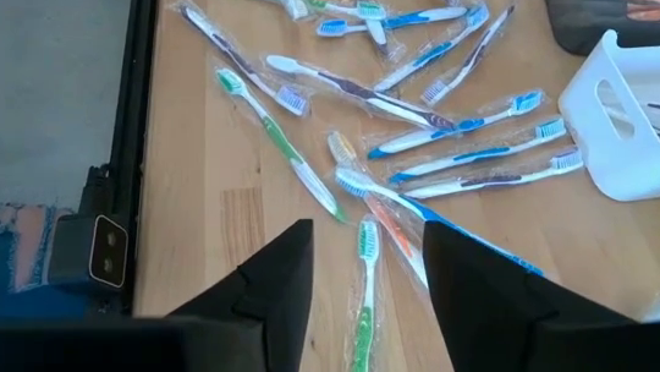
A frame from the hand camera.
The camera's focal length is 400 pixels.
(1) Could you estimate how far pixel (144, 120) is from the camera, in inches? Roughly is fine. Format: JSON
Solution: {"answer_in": 14}
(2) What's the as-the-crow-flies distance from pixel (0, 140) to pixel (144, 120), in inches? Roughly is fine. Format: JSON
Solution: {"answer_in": 48}
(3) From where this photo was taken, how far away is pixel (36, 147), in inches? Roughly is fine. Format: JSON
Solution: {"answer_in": 48}
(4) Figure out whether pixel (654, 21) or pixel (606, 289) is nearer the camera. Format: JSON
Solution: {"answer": "pixel (606, 289)"}
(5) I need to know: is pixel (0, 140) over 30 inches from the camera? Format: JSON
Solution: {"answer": true}
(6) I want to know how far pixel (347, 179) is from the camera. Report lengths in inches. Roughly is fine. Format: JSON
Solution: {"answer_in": 13}
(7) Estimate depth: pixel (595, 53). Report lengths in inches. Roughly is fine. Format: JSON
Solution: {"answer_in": 13}
